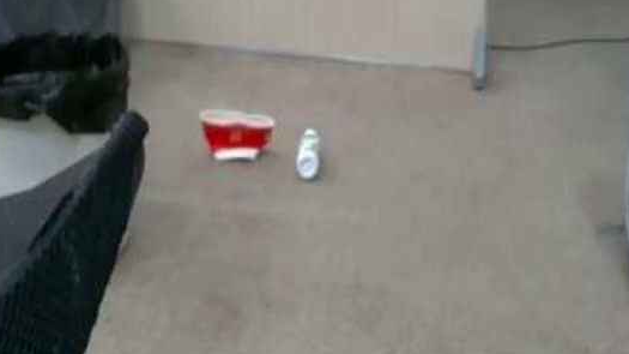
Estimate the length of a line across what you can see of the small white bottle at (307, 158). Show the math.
Actual size ≈ 10.5 cm
Edge pixels: (307, 129), (307, 180)
Size in the image = 180 − 129 = 51 px
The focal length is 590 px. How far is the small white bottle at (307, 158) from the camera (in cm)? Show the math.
Distance = focal length × actual size / size in the image = 590 × 10.5 / 51 = 121.5 cm
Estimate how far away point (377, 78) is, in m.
1.79
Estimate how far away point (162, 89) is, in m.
1.63
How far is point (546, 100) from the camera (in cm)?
168.8
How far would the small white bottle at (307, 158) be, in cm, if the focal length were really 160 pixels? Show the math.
Distance = focal length × actual size / size in the image = 160 × 10.5 / 51 = 32.9 cm
